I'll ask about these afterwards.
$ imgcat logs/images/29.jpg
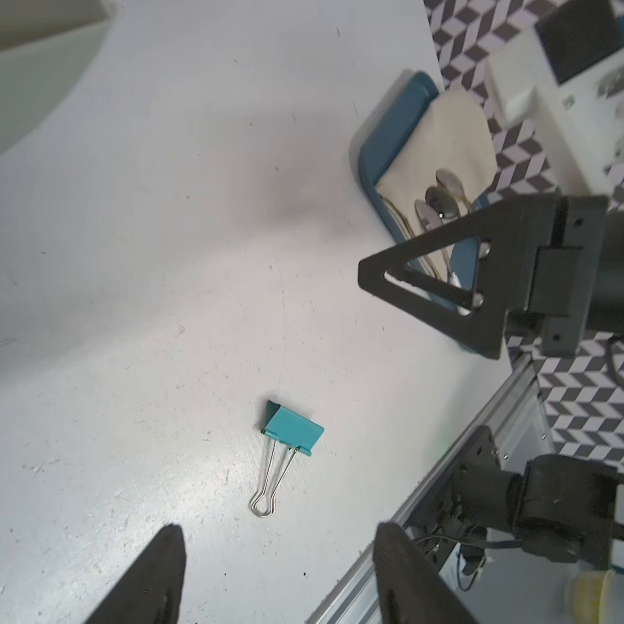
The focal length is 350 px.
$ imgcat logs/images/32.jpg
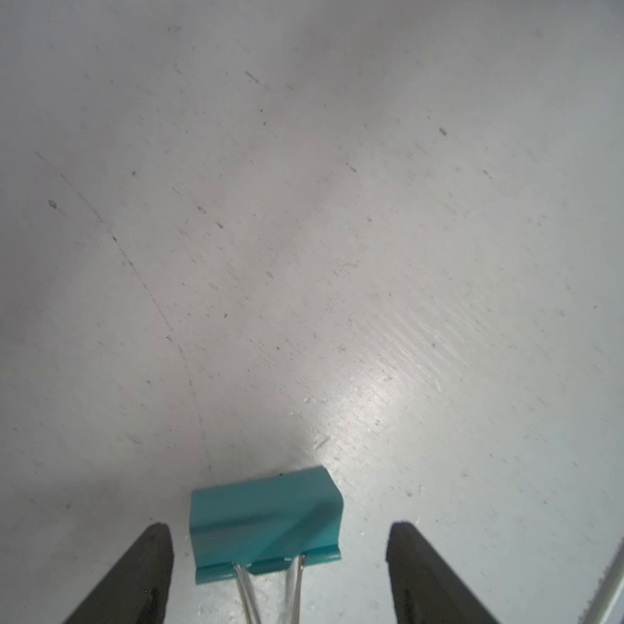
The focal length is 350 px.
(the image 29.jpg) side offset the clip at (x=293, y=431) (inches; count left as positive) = -1
